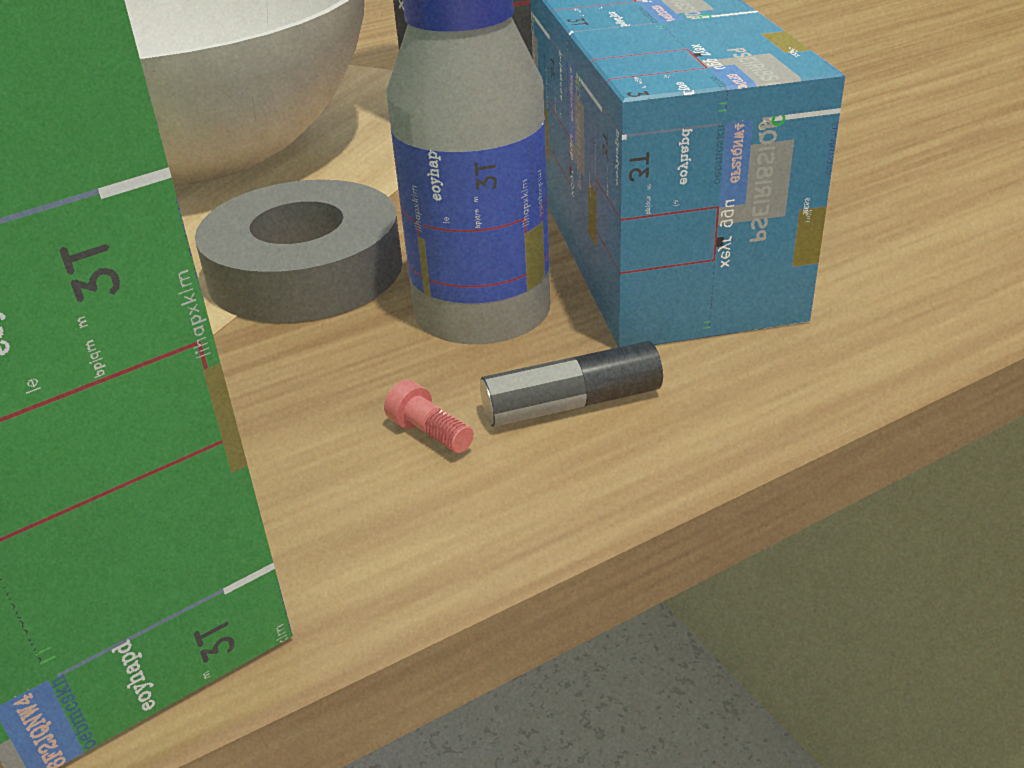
<question>How far from the camera would you say the bottle near [471, 171] is (inches)? Roughly is fine.</question>
<answer>Depth: 11 inches.</answer>
<question>Where along the depth axis is the box near [686, 161], counting from the camera (inches)? Roughly is fine.</question>
<answer>It's roughly 11 inches from the lens.</answer>
<question>distance the box near [686, 161] and the battery near [571, 383]
Use inches. Roughly is fine.</question>
<answer>I get 3 inches.</answer>
<question>is point [821, 661] nearer to camera compared to the battery near [571, 383]</question>
<answer>No.</answer>
<question>Can you tell me which is farther away, point [282, 548] or point [69, 591]?</question>
<answer>Point [282, 548] is the farther one.</answer>
<question>how far away is point [821, 661] from the bottle near [471, 171]
Use inches. Roughly is fine.</question>
<answer>Around 38 inches.</answer>
